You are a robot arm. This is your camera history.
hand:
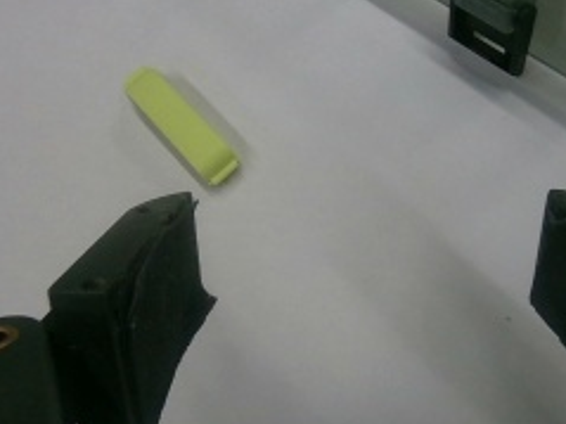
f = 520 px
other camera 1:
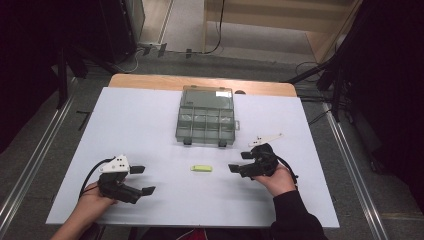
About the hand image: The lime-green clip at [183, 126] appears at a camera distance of 0.171 m.
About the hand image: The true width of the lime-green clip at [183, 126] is 0.014 m.
